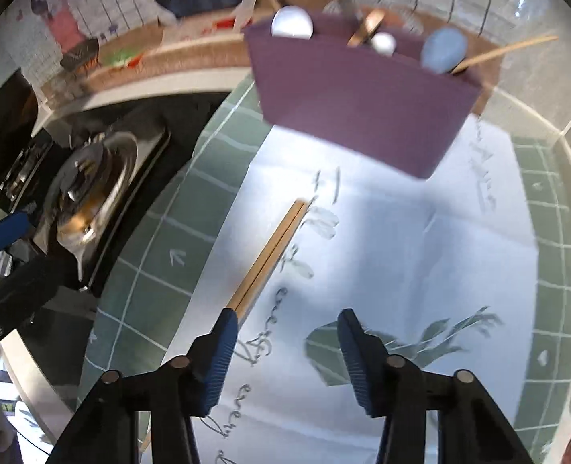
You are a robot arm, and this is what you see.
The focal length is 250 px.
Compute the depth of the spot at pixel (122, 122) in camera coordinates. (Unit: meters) 0.202 m
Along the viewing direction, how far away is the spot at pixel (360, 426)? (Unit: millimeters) 120 mm
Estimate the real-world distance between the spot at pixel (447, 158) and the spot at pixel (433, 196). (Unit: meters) 0.059 m
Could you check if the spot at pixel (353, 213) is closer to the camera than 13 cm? no
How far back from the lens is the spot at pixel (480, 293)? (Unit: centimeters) 14.8 cm
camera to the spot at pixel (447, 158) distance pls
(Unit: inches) 8.0 in
